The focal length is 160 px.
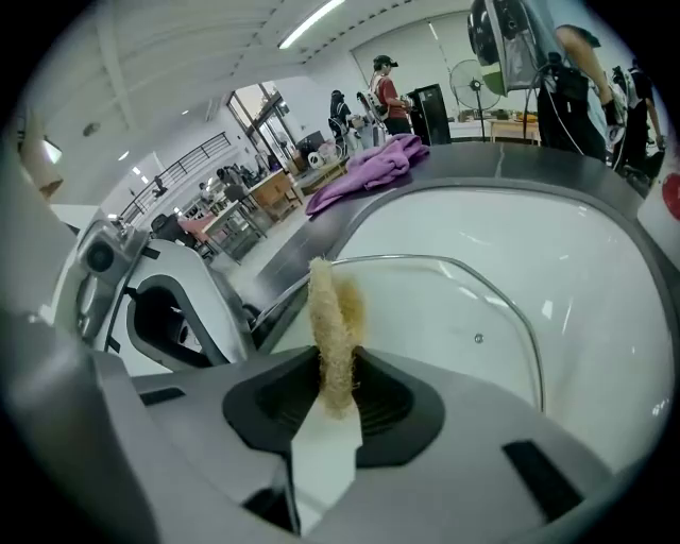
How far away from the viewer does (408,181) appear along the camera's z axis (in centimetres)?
17.7

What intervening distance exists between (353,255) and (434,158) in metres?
0.210

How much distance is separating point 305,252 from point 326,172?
377.5 centimetres

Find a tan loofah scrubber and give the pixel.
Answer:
[332,318]

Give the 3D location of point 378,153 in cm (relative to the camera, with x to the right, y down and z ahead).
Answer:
(5.8, -17.6, 20.8)

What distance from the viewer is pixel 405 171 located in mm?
181

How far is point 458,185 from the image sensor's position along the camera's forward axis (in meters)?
0.146

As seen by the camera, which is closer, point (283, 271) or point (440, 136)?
point (283, 271)

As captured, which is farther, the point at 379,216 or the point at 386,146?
the point at 386,146

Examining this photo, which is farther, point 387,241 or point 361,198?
point 361,198

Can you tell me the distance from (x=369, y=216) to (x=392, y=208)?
3.1 centimetres

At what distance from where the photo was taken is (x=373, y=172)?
0.187 metres

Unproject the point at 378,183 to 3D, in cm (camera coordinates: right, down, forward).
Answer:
(4.9, -11.0, 18.7)

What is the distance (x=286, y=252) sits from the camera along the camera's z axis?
197mm

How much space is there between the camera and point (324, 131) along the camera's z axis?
11.685 feet

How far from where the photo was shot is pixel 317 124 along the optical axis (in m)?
3.507

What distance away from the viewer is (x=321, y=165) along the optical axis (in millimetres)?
3727

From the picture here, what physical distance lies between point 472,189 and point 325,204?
18.9 cm
